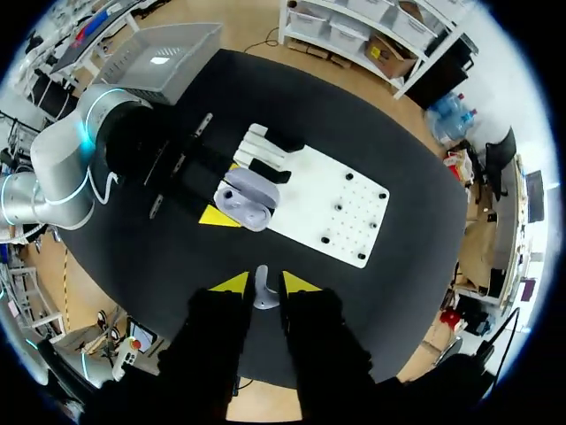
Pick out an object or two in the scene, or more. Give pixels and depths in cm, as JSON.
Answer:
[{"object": "case", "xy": [248, 199], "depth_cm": 15.5}]

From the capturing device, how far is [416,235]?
12.68 inches

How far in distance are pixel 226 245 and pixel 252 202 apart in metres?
0.174

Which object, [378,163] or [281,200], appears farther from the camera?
[378,163]

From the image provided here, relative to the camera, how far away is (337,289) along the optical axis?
304 millimetres

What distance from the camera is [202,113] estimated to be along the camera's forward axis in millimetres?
323

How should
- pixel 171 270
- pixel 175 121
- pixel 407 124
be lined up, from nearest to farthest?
pixel 171 270, pixel 175 121, pixel 407 124

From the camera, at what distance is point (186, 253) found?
0.296 m

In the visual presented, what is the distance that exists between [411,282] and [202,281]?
0.443 m

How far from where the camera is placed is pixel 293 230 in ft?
0.997

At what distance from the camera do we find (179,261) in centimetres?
29.4

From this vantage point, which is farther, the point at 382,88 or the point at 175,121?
the point at 382,88

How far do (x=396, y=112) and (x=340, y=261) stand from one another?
1.600 m

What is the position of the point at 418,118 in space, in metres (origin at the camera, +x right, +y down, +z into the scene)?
(1.388, -0.837, 1.214)

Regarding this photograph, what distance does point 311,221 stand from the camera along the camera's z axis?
12.06 inches

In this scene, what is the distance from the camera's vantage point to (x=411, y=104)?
1.223 meters

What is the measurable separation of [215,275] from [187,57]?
1.387 ft

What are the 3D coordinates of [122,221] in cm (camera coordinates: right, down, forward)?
(-30.6, 3.1, 29.2)
